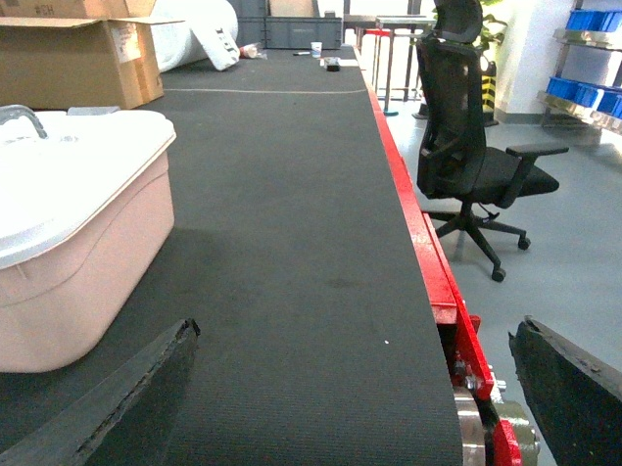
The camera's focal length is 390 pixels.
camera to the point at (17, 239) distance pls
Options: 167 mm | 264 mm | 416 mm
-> 264 mm
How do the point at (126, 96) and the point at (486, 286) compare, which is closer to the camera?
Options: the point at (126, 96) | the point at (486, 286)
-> the point at (126, 96)
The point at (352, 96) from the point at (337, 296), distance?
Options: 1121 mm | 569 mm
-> 1121 mm
